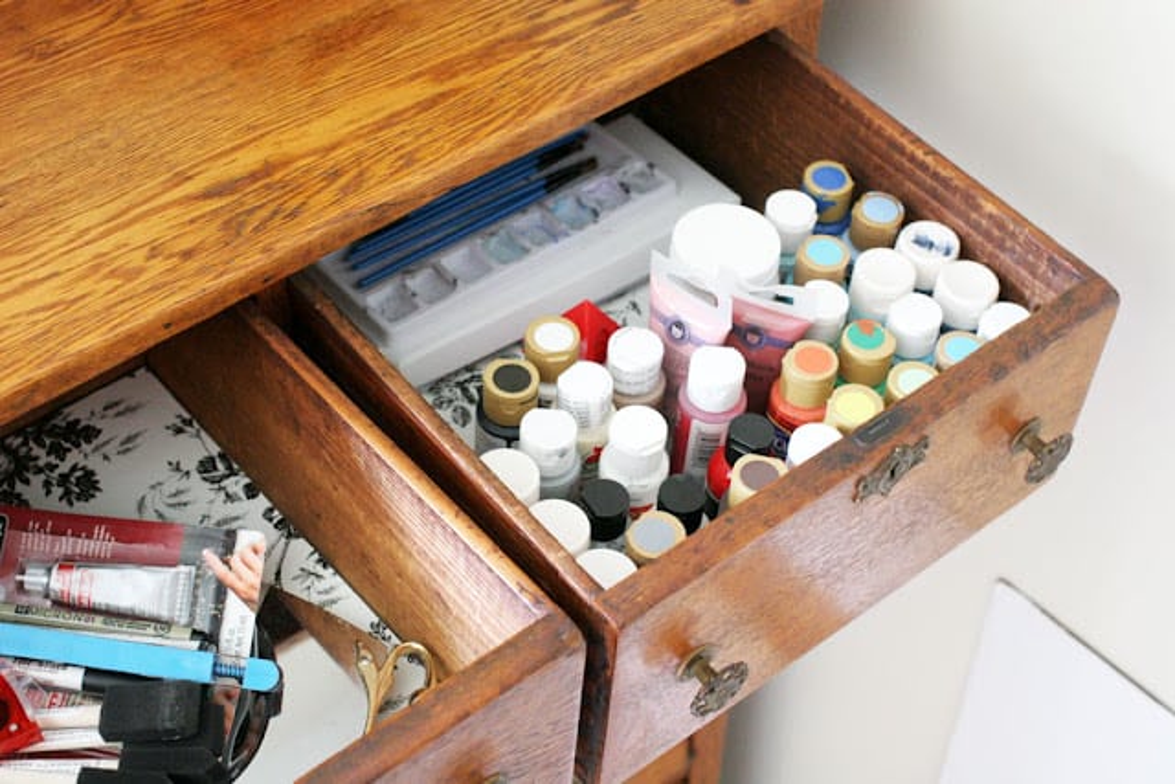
1. In the real world, how wide is the metal drawer handle @ (711, 680)? Give it in metres. Just the number.
0.03
2. How far is the white bottle cap @ (727, 243) from the metal bracket on drawer @ (891, 469)? Give it in metres. Just the number.
0.18
3. Before the grasp: does the white bottle cap @ (727, 243) fit within a 0.07 meters grip aperture? Return a boolean.
True
4. will need to grip the pink paint bottle @ (707, 406), how wide is it
Give it in metres. Just the number.
0.03
5. i need the depth for the pink paint bottle @ (707, 406)
Give it in metres. Just the number.
1.30
